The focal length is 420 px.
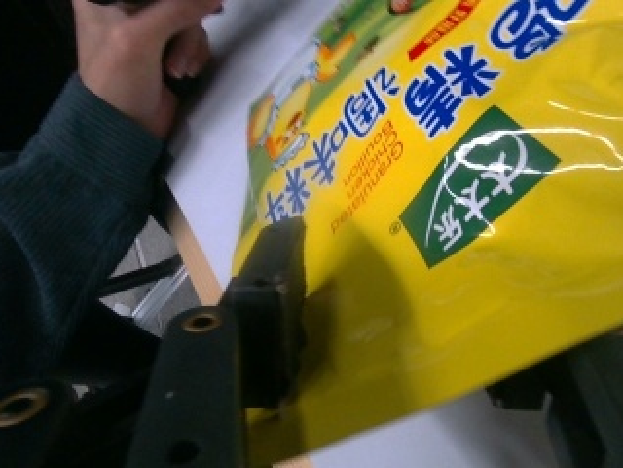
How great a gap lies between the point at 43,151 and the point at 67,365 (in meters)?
0.222

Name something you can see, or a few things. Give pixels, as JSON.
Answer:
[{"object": "pouch", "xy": [530, 195]}]

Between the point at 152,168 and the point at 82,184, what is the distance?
4.3 centimetres

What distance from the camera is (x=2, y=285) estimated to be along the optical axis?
28.3 centimetres

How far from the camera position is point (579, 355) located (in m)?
0.061

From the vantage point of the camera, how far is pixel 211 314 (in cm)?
7.4

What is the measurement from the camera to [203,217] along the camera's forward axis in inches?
9.84

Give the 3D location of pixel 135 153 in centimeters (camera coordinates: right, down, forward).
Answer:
(-10.9, -5.1, 27.1)

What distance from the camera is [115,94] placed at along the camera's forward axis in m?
0.255

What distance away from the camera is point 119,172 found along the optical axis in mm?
271

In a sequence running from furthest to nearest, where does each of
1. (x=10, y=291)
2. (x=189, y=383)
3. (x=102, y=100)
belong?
(x=10, y=291) > (x=102, y=100) > (x=189, y=383)

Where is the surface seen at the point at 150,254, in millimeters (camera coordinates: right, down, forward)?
(-562, 72, 1523)

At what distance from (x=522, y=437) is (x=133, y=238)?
10.39 inches

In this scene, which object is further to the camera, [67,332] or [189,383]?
[67,332]

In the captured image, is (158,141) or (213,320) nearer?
(213,320)

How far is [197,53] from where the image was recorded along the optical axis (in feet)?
0.923

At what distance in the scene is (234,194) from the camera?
0.779 feet

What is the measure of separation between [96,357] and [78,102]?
252mm
